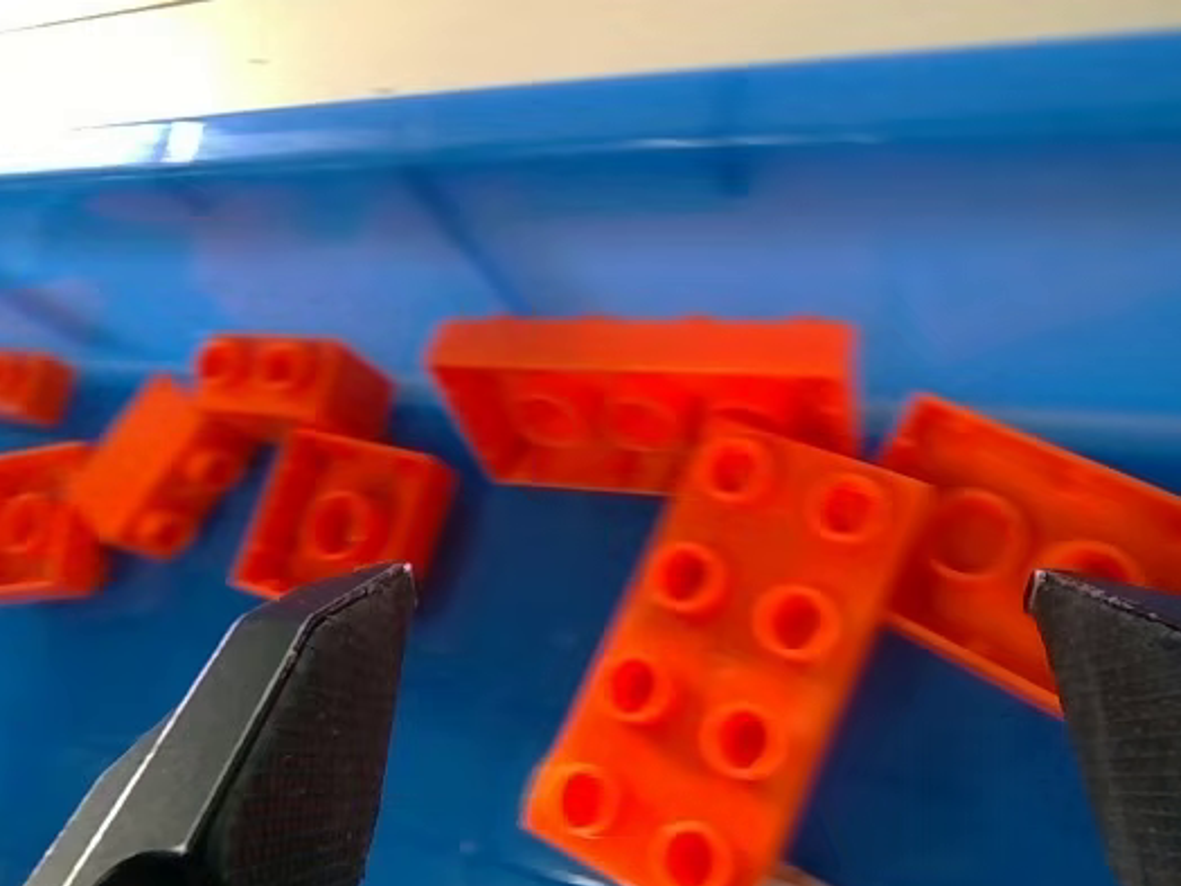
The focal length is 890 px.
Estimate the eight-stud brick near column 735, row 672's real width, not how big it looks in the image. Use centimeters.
3.2

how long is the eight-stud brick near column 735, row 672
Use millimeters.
62

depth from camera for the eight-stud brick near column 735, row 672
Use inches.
4.6

